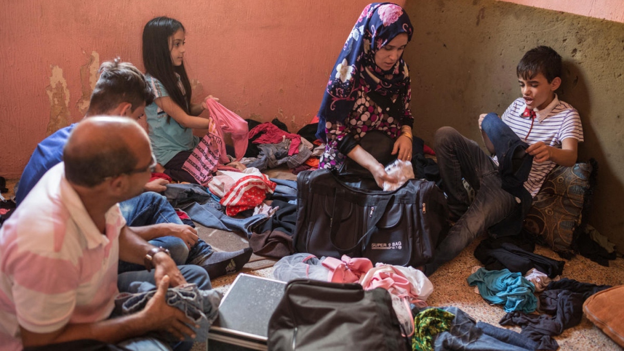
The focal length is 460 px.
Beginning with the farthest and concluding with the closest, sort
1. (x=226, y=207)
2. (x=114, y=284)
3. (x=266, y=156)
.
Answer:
(x=266, y=156) → (x=226, y=207) → (x=114, y=284)

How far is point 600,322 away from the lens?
6.95 feet

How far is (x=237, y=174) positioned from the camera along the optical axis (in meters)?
3.13

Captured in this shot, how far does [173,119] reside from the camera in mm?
3205

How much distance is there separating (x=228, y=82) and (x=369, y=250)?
1921 millimetres

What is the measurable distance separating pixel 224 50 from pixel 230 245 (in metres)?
1.66

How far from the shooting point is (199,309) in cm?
155

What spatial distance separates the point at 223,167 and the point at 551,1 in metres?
2.46

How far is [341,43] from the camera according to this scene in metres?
3.89

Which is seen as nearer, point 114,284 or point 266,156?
point 114,284

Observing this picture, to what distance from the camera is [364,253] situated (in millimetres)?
2465

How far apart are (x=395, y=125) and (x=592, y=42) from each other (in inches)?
48.3

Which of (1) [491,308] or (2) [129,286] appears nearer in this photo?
(2) [129,286]

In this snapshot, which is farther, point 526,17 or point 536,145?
point 526,17

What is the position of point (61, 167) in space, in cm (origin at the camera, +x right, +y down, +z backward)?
(-75, -3, -138)

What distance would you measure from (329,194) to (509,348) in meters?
1.13

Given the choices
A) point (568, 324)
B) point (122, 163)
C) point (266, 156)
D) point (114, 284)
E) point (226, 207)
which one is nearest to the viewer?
point (122, 163)

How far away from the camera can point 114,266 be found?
1557 millimetres

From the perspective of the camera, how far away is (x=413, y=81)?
13.2 ft

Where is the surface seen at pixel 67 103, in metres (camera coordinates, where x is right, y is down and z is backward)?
(-1.69, -0.50, -3.17)

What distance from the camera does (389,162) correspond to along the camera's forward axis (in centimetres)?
282

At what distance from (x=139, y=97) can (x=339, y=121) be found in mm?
1158

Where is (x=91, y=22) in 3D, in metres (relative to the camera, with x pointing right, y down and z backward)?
(-1.47, -1.02, -3.06)
